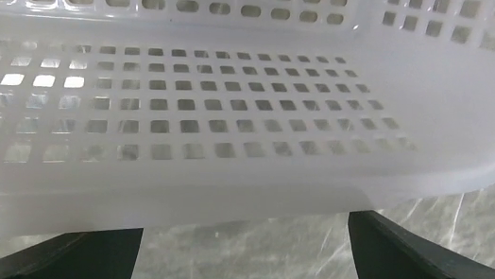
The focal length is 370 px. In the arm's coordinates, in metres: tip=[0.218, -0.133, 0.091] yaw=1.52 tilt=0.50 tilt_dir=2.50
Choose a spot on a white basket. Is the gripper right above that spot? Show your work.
White basket: at (234, 78)
Where the gripper would land: (211, 137)
Gap right in the picture: about 0.006 m
Gap up in the picture: about 0.043 m
Picture right, in the arm's axes = (cos(yaw), sin(yaw)) = (cos(1.52), sin(1.52)) = (0.051, 0.999)
Picture up, in the arm's axes = (-sin(yaw), cos(yaw)) = (-0.999, 0.051)
Move = gap right * picture right + gap up * picture up = 0.006 * (0.051, 0.999) + 0.043 * (-0.999, 0.051) = (-0.043, 0.008) m
Goal = tip + move = (0.218, -0.133) + (-0.043, 0.008) = (0.175, -0.125) m
Length of the move = sqrt((-0.043)^2 + 0.008^2) = 0.044 m
Lined up (within 0.02 m)? 0.044 >= 0.02, so no
